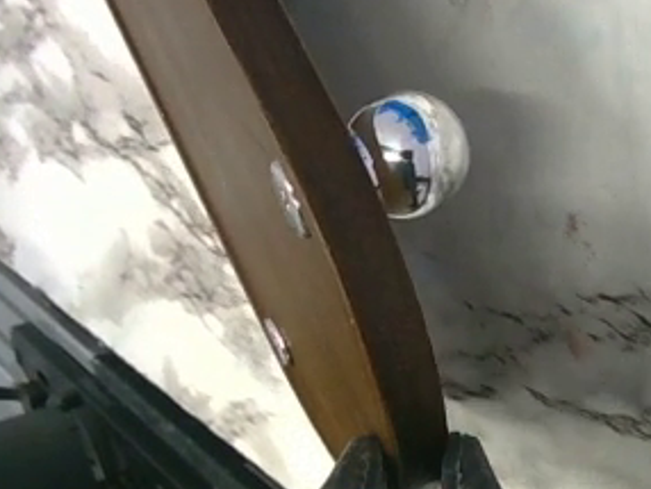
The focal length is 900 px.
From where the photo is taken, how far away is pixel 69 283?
1.340 ft

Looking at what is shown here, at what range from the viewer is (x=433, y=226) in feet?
0.63

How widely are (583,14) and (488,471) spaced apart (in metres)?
0.08

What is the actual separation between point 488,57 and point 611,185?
0.117 feet

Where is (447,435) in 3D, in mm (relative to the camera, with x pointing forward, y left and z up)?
(136, -19, -30)

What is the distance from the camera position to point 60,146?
37.6 cm

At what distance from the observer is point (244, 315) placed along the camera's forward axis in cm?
27.4

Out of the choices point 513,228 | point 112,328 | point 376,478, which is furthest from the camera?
point 112,328

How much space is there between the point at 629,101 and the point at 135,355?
0.857 ft

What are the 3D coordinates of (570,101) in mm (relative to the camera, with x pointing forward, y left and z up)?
(153, -42, 25)

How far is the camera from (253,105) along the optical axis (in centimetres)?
13.0

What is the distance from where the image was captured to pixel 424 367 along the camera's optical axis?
12.9cm

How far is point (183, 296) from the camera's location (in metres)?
0.31

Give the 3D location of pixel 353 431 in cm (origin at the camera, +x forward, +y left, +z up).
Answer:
(15.7, -0.5, -3.3)

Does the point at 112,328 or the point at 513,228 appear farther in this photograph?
the point at 112,328

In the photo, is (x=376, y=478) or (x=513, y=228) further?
(x=513, y=228)

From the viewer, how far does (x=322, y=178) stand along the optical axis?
124 mm

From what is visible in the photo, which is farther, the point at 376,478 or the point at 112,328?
the point at 112,328

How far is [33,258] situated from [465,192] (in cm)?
31.2

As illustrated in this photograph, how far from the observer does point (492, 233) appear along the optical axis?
176mm

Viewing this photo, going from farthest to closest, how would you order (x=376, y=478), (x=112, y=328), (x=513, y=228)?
(x=112, y=328) > (x=513, y=228) > (x=376, y=478)

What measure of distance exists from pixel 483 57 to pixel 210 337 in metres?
0.16

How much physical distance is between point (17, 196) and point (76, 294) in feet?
0.22
